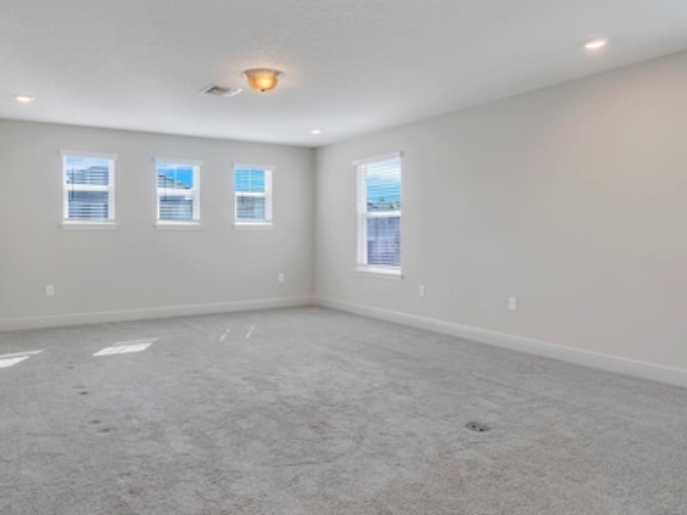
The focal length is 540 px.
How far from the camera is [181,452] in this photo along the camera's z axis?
9.24 feet

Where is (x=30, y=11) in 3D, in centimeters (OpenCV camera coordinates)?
(-187, -147, 305)

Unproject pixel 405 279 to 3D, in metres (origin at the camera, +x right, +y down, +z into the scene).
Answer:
(0.74, 0.26, 6.73)

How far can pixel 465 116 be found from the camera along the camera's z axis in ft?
19.4

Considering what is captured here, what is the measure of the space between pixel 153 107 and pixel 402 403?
3.92 metres

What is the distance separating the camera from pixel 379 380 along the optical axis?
424 cm

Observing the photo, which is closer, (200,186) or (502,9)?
(502,9)

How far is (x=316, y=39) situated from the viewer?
3.68 m

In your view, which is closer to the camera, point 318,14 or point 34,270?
point 318,14

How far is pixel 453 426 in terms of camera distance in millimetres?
3287

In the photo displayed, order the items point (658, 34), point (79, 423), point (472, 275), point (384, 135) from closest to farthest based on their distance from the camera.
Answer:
1. point (79, 423)
2. point (658, 34)
3. point (472, 275)
4. point (384, 135)

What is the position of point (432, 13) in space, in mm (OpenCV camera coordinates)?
(527, -1485, 3286)

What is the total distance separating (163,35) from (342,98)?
7.11 feet

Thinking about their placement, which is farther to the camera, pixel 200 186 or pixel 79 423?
pixel 200 186

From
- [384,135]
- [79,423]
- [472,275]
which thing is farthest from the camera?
[384,135]

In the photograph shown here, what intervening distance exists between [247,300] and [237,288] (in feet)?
0.82

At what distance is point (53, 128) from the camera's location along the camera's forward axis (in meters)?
6.19

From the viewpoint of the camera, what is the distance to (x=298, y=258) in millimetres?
8233

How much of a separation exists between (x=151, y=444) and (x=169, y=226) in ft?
14.9

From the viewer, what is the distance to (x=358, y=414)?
3460 mm

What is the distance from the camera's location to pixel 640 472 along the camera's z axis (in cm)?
276

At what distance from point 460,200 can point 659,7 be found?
2.86 metres

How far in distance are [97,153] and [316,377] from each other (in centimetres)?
422
